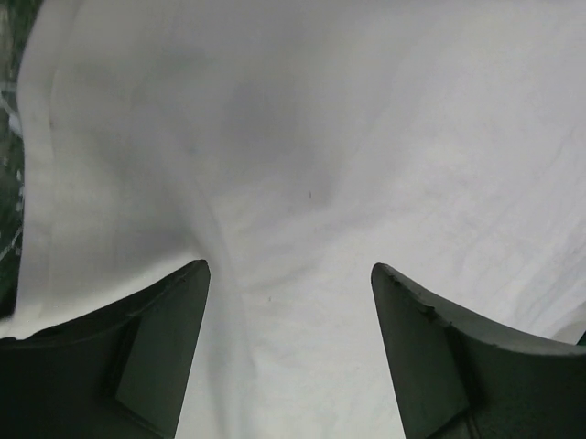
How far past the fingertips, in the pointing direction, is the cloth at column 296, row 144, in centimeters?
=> 4.3
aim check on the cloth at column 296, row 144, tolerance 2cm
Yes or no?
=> no
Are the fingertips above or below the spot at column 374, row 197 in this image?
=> below
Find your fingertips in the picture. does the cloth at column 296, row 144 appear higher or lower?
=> higher
